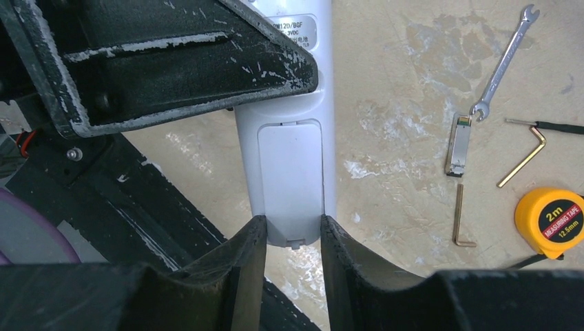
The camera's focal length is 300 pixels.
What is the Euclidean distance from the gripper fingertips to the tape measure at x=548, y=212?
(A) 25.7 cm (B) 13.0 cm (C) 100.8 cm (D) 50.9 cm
(A)
